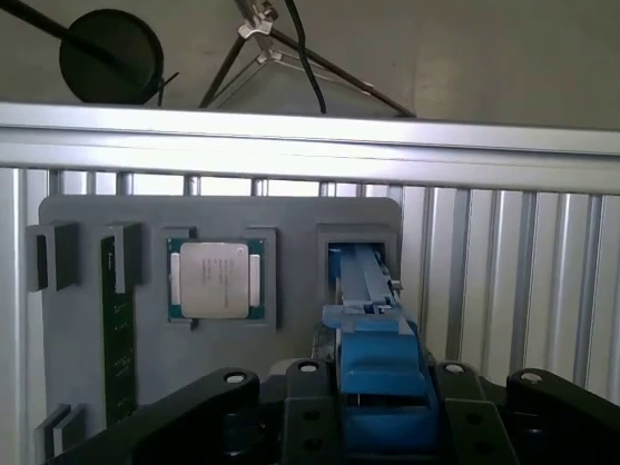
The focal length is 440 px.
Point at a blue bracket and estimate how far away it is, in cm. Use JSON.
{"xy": [391, 409], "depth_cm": 10.1}
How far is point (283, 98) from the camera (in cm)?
102.0
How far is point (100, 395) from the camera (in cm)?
23.0
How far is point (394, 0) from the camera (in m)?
1.05
